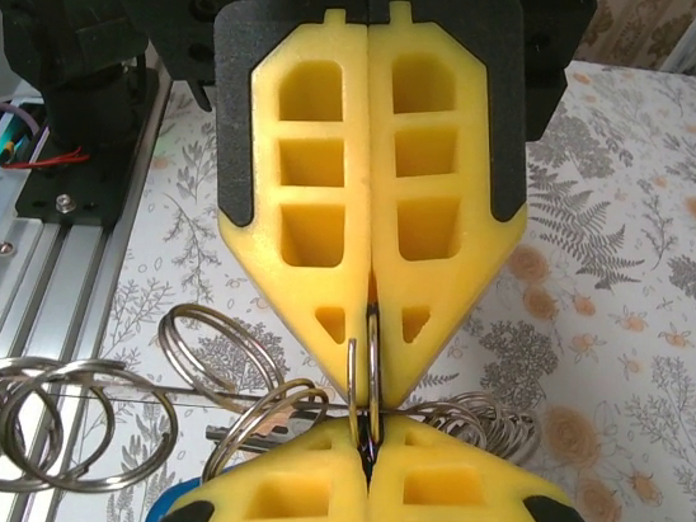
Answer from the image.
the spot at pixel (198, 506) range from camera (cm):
6
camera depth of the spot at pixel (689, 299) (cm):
42
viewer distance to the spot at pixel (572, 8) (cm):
11
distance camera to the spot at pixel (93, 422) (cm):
29
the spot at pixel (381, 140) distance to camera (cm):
8
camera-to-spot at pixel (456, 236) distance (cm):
8
